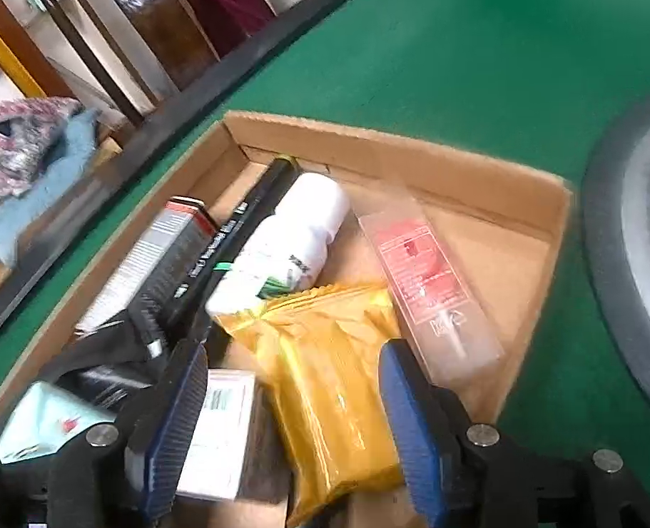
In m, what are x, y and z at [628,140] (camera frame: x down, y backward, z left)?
(-0.062, -0.186, -0.162)

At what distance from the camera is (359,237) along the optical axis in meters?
0.203

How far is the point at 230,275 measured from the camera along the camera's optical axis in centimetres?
17.8

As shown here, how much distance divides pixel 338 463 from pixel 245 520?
6.4 centimetres

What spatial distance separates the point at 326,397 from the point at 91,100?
1872 millimetres

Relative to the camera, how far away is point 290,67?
13.20 inches

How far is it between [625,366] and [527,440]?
0.048m

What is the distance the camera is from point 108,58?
155.2cm

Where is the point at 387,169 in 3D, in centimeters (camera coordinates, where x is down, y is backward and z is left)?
(-4.3, -20.0, -2.9)

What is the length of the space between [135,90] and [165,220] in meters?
1.817

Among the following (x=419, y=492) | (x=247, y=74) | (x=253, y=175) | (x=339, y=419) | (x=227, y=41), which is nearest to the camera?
(x=419, y=492)

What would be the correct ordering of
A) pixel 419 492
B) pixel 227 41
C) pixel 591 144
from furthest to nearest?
pixel 227 41 > pixel 591 144 > pixel 419 492

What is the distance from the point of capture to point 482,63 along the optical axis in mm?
259

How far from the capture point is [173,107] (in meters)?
0.361

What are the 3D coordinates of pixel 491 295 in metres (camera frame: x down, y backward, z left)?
(0.013, -0.171, -0.068)

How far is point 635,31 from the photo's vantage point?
0.229 m

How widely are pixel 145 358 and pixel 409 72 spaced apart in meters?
0.241

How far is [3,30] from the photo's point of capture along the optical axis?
1133 millimetres

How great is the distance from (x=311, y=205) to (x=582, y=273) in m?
0.122

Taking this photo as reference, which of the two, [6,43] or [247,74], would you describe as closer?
[247,74]

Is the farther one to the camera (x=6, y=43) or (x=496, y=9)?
(x=6, y=43)

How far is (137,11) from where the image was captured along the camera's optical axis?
77.8cm

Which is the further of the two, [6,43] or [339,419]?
[6,43]
